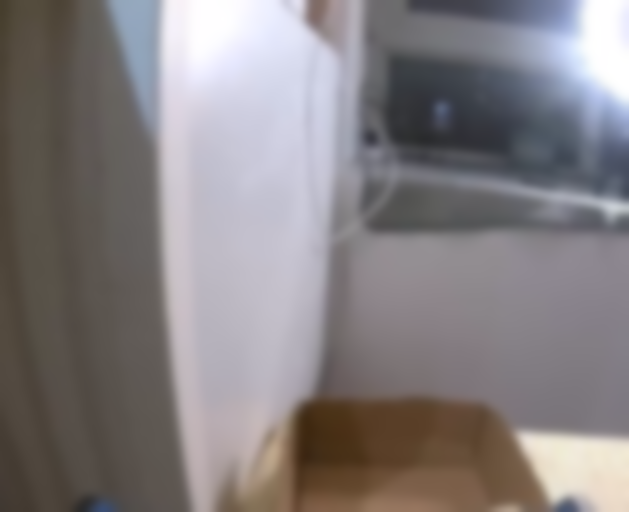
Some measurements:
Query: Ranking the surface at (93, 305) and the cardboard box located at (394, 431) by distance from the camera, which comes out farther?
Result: The cardboard box located at (394, 431)
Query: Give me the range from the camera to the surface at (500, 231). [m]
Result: About 0.790 meters
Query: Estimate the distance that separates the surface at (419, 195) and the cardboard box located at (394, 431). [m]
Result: About 0.491 meters
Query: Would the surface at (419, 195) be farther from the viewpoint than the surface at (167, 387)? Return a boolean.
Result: True
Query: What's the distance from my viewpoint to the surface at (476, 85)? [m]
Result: About 1.432 meters
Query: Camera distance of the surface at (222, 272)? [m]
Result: About 0.303 meters
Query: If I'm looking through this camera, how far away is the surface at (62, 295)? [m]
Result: About 0.215 meters
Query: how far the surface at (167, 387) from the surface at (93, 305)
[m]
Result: About 0.050 meters
